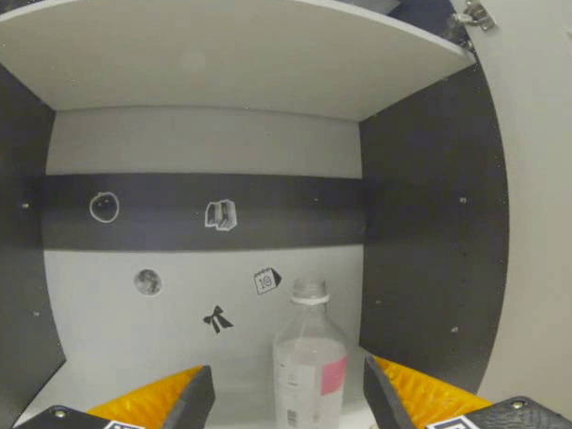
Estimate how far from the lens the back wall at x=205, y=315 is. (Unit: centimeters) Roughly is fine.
39 cm
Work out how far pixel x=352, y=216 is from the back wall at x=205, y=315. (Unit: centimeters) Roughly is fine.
29 cm
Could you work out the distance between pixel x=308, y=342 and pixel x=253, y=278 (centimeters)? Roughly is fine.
23 cm
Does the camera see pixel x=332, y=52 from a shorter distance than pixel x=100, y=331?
Yes
